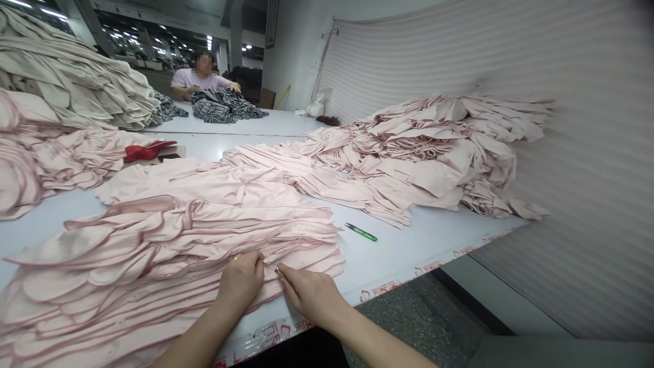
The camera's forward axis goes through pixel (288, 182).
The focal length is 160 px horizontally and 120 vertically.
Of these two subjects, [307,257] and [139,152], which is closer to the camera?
[307,257]

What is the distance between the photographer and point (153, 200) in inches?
14.15

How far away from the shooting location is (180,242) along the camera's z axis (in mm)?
332

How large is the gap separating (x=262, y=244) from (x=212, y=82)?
7.291ft

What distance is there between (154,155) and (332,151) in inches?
35.44

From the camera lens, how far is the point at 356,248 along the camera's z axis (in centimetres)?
45.8

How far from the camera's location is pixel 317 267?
1.243 feet

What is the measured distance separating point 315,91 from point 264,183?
7.417ft

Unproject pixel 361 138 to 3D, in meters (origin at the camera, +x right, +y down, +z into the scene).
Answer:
(0.405, -0.321, 0.883)

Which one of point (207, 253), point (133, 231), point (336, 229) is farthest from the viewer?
point (336, 229)

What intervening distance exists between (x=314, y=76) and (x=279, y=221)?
2678 mm

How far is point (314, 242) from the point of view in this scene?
0.423m

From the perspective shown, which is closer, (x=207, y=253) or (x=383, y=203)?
(x=207, y=253)

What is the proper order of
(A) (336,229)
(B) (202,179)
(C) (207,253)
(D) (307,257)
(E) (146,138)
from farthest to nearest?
1. (E) (146,138)
2. (B) (202,179)
3. (A) (336,229)
4. (D) (307,257)
5. (C) (207,253)

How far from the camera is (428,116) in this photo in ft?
2.174

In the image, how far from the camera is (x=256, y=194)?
0.530 m

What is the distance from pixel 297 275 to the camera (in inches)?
11.04

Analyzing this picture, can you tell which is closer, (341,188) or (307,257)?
(307,257)

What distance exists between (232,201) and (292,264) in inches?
10.51

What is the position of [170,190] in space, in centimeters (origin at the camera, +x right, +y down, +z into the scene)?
(-32.2, 3.2, 43.6)

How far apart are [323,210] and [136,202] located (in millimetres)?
469

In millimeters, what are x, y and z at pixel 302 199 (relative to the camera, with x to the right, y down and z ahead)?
(55, 84, 587)

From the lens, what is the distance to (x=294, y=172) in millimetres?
622
